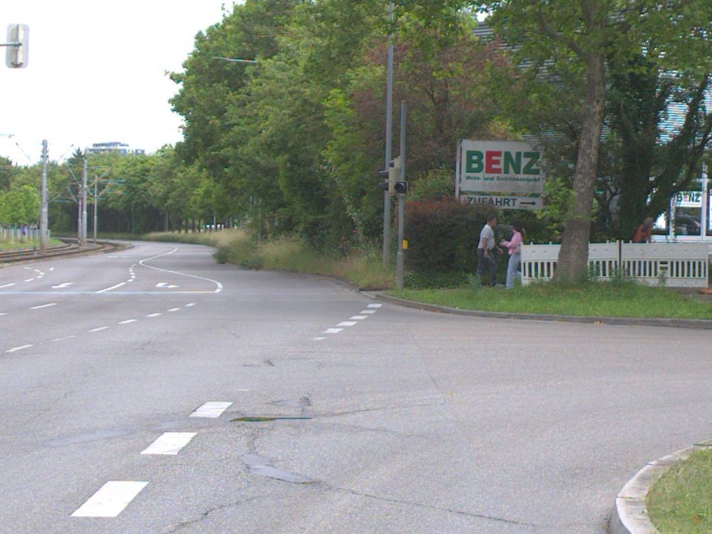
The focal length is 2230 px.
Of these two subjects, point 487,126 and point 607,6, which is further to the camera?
point 487,126

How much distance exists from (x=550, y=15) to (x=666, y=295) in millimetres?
8864

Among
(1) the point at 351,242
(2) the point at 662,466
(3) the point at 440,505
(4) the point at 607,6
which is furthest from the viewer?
(1) the point at 351,242

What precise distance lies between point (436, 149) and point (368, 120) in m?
2.68

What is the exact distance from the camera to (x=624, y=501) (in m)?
12.6

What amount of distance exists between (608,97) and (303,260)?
3220 centimetres

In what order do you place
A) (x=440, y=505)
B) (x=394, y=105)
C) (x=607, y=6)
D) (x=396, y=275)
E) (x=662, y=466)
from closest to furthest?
1. (x=440, y=505)
2. (x=662, y=466)
3. (x=607, y=6)
4. (x=396, y=275)
5. (x=394, y=105)

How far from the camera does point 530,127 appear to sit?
52.3 m

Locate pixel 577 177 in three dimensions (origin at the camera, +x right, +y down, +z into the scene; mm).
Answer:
(5155, -2056, 51686)

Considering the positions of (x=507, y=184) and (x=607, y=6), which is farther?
(x=507, y=184)

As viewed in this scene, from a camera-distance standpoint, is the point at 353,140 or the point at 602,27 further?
the point at 353,140

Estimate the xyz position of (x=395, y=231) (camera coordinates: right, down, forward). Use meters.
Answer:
(1.10, -0.97, 61.18)

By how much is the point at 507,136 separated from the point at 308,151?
13642mm

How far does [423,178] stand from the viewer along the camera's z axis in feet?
165

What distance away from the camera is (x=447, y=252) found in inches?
2064

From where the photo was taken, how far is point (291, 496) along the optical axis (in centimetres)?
1273

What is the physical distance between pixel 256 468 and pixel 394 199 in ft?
145

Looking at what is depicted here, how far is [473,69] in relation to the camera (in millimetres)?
50010

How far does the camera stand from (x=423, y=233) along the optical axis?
52.6 metres

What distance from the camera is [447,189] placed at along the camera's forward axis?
54475 millimetres

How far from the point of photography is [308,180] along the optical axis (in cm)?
7396

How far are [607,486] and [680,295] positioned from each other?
98.3 feet

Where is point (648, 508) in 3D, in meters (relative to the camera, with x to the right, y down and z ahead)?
(1.47, 1.21, 11.21)
